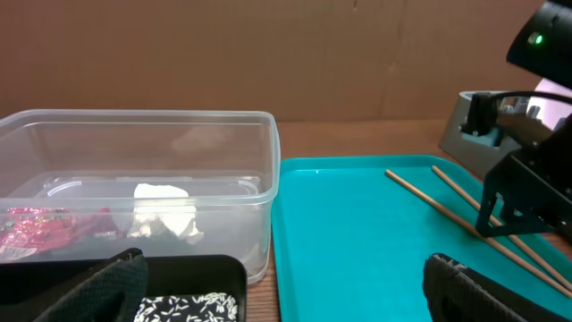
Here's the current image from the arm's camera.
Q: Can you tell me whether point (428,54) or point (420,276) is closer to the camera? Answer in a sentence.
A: In the depth comparison of point (428,54) and point (420,276), the closer one is point (420,276).
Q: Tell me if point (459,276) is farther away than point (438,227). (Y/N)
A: N.
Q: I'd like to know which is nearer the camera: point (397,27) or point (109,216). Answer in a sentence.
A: For point (397,27) versus point (109,216), closer to the camera is point (109,216).
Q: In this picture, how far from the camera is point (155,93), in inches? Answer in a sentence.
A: From the viewpoint of this photo, point (155,93) is 21.9 inches away.
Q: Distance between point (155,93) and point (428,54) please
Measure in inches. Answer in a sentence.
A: A straight line from point (155,93) to point (428,54) would be 21.7 inches long.
